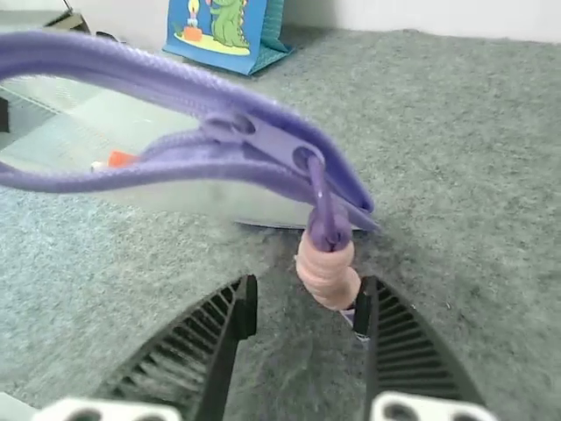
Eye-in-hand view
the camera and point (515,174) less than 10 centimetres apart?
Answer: No.
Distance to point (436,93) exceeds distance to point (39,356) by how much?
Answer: 10 centimetres.
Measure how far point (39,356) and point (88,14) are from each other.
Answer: 99 centimetres.
